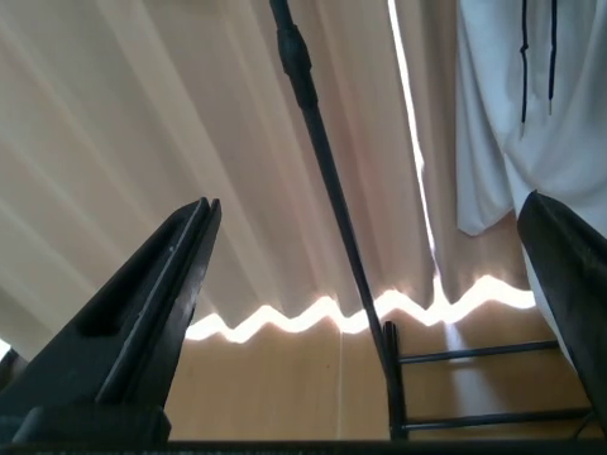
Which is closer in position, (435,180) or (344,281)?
(435,180)

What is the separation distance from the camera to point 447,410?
91.2 centimetres

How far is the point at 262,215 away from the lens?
0.985m

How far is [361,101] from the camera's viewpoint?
0.775 m

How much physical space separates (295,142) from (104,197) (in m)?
0.478

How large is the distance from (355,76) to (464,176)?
286mm

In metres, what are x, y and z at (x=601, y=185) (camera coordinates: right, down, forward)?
(0.303, -0.043, 0.392)

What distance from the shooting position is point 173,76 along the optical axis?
29.75 inches

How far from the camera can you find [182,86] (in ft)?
2.515

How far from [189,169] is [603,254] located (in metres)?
0.875

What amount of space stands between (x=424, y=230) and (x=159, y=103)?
0.616 meters

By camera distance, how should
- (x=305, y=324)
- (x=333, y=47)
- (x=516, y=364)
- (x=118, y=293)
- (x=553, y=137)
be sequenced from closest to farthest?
(x=118, y=293) < (x=553, y=137) < (x=333, y=47) < (x=516, y=364) < (x=305, y=324)

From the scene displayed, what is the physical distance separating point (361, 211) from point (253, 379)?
574 mm

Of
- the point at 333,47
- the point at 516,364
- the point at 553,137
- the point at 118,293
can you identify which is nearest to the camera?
the point at 118,293

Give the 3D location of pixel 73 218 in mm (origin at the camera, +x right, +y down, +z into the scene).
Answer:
(-550, -22, 1025)

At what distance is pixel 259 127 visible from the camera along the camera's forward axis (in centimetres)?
82.6

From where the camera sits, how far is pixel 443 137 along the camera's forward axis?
754mm

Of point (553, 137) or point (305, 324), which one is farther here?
point (305, 324)

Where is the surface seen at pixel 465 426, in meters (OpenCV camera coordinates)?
(0.361, 0.446, 0.882)

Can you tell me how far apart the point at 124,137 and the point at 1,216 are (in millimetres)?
421

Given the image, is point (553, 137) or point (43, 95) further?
point (43, 95)

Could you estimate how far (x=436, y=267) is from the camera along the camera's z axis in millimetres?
1018

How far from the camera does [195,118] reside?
2.657ft
